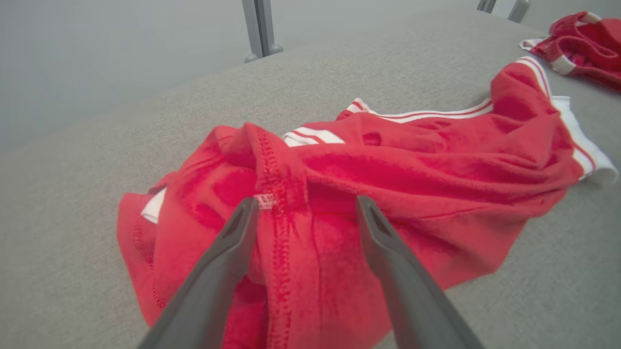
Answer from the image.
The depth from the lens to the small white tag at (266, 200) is 0.105 metres.
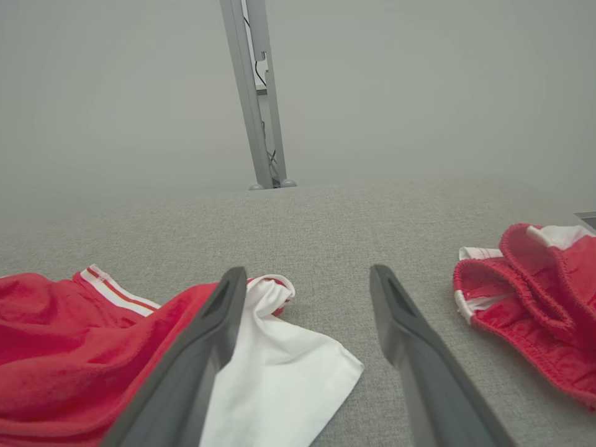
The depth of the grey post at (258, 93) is 0.655 metres.
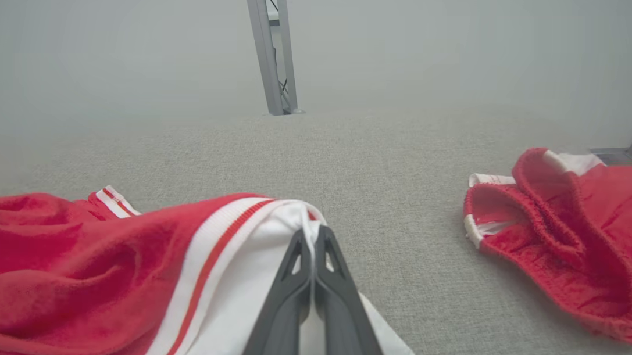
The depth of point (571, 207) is 0.176 metres.
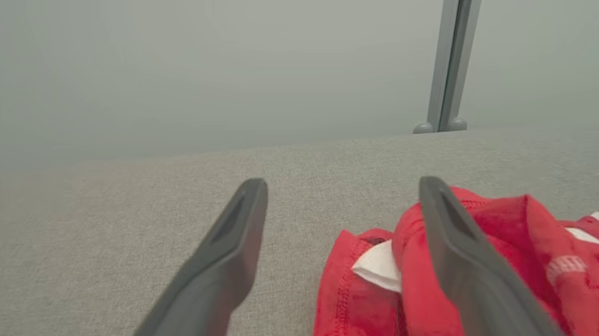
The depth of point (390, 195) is 0.312 metres.
